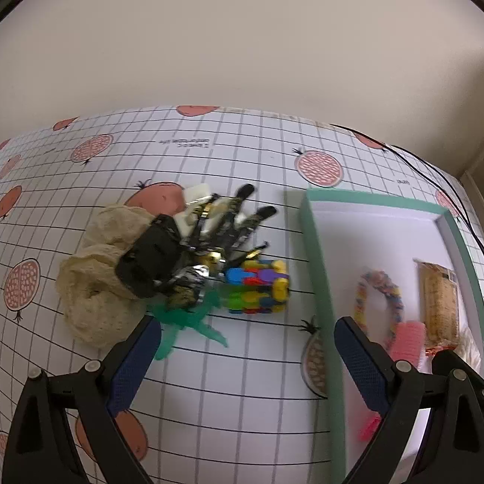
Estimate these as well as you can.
<question>To hold on to the beige fluffy scrunchie for as long as possible while panning, which way should the camera go, left or right?</question>
<answer>left</answer>
<question>If I add a logo on one half, which half keeps it off the beige fluffy scrunchie, left or right?</question>
<answer>right</answer>
